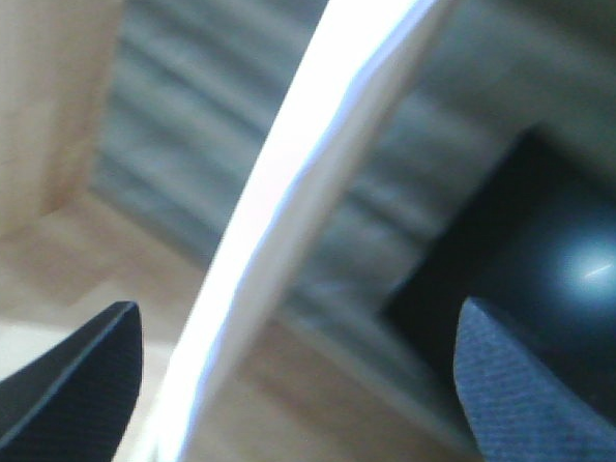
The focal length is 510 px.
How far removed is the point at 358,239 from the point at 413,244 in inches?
2.88

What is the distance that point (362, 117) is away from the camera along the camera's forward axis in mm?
265

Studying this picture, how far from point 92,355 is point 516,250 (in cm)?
49.3

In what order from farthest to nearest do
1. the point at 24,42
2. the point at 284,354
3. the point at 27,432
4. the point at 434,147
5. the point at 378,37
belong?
the point at 284,354
the point at 434,147
the point at 24,42
the point at 378,37
the point at 27,432

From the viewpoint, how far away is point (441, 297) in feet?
1.98

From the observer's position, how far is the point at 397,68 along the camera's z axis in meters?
0.27

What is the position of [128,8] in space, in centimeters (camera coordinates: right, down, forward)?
(-21.8, -27.0, 61.2)

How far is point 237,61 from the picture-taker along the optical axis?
62.9cm

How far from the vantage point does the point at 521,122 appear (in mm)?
518

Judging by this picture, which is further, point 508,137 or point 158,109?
point 158,109

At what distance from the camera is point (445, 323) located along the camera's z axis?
1.988ft

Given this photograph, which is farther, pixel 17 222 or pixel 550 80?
pixel 17 222

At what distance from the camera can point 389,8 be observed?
16.1cm

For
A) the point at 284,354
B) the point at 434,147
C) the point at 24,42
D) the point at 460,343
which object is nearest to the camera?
the point at 460,343

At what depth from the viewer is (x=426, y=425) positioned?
70.8 cm

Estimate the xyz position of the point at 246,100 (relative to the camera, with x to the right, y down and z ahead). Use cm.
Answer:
(-7.8, -16.5, 64.2)

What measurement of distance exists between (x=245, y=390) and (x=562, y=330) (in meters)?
0.35

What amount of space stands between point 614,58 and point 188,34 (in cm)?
46.3

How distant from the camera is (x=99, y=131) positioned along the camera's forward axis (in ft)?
2.15

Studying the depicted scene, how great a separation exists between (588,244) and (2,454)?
49.9 cm

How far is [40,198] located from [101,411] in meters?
0.61

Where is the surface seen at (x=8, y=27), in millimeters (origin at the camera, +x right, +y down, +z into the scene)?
(-270, -184, 453)

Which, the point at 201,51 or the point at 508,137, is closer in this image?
the point at 508,137
